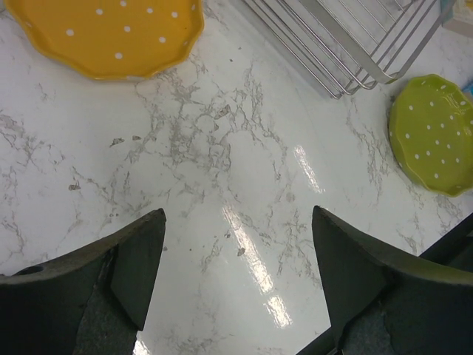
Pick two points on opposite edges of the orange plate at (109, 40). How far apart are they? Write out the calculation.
Actual size ~ 16.2 cm
Opposite edges: (30, 39), (196, 39)
Size in pixels = 196 - 30 = 166 px
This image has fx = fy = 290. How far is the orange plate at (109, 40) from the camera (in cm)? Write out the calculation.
Depth = focal length * actual size / size in pixels = 290 * 16.2 / 166 = 28.3 cm
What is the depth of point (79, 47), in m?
0.299
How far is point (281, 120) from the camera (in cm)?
37.8
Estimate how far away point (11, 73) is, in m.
0.284
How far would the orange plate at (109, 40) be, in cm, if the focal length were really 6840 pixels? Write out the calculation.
Depth = focal length * actual size / size in pixels = 6840 * 16.2 / 166 = 667.5 cm
